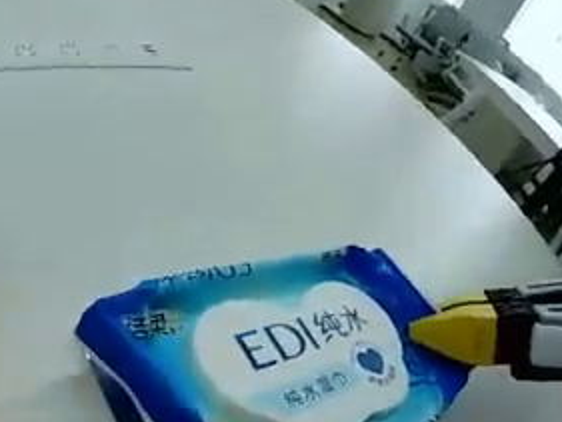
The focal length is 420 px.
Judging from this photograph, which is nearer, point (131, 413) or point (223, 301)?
point (131, 413)

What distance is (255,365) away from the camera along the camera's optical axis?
0.144 m

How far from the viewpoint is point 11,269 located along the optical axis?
173 mm

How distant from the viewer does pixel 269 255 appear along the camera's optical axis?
0.859 ft

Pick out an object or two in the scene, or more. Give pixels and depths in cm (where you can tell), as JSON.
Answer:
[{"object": "white table", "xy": [55, 149], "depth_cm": 24.1}, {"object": "grey cable plate", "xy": [37, 63]}]

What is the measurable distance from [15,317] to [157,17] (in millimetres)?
421

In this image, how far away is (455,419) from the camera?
237mm

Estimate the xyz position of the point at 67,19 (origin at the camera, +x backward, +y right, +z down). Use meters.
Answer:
(-0.373, -0.216, -0.210)

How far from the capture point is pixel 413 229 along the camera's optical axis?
36.9 centimetres

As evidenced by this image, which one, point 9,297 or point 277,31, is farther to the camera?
point 277,31

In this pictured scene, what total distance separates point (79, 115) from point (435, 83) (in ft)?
13.810

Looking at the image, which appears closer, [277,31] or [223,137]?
[223,137]

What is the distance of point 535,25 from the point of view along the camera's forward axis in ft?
12.122

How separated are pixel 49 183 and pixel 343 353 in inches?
7.32

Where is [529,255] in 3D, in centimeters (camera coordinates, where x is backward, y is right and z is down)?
(-48.3, 32.8, 4.9)

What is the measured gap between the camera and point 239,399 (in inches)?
5.05

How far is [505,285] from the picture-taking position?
392 mm

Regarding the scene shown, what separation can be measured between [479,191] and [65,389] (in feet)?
1.766
